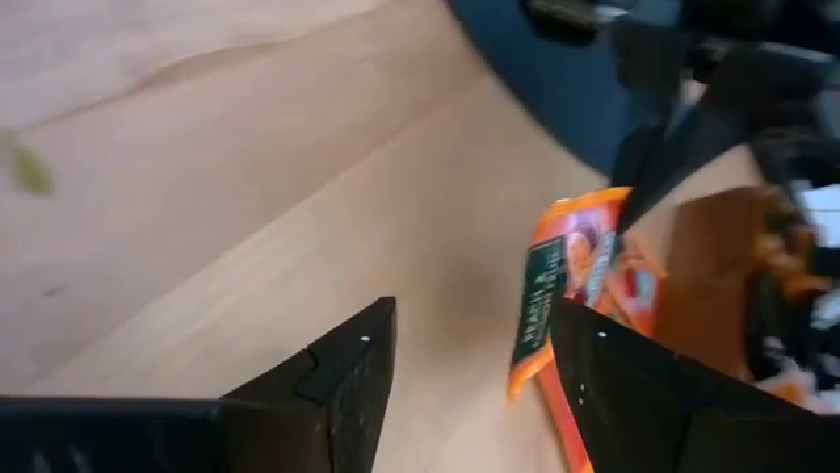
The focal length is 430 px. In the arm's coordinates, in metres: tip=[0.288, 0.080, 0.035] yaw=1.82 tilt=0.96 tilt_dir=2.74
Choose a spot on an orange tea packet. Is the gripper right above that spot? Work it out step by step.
Orange tea packet: pixel (571, 281)
Going straight down, the gripper lands at: (372, 333)
Gap right in the image ≈ 0.044 m
Gap up in the image ≈ 0.016 m
Image right, in the arm's axes = (cos(yaw), sin(yaw)) = (cos(1.82), sin(1.82)) = (-0.247, 0.969)
Image up, in the arm's axes = (-sin(yaw), cos(yaw)) = (-0.969, -0.247)
Move = gap right * image right + gap up * image up = 0.044 * (-0.247, 0.969) + 0.016 * (-0.969, -0.247) = (-0.026, 0.039) m
Goal = tip + move = (0.288, 0.080) + (-0.026, 0.039) = (0.262, 0.119) m
Length of the move = sqrt((-0.026)^2 + 0.039^2) = 0.047 m
Lined up (within 0.02 m)? 0.047 >= 0.02, so no
